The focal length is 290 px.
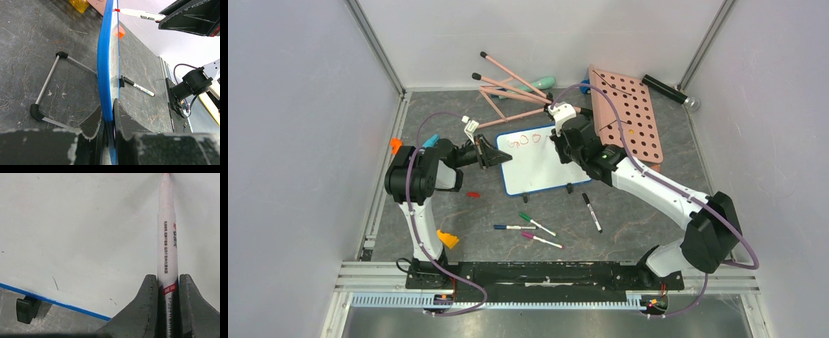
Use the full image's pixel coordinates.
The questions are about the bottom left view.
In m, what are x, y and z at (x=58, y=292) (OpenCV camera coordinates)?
(-0.048, 0.036, 0.304)

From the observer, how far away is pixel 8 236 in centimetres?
27.4

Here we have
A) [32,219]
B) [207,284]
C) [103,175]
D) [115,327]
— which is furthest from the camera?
[32,219]

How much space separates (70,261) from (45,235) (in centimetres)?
3.1

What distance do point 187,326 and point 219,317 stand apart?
12mm

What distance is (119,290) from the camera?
27.4 cm

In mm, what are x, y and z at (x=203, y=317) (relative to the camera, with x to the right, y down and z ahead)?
(29, 19, 87)

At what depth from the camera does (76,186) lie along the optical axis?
215mm

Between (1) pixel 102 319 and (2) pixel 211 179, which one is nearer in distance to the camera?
(2) pixel 211 179

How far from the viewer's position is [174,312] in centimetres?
9.8

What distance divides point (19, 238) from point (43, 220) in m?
0.036

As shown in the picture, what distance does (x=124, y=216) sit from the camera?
0.217 m

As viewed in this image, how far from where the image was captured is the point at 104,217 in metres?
0.225

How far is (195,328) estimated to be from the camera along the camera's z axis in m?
0.078

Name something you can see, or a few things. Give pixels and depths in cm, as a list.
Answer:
- white red-tipped marker (167, 232): 14.8 cm

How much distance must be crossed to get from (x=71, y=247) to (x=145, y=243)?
0.067 metres

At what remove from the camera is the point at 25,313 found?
0.314 meters

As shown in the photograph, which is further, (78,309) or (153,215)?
(78,309)
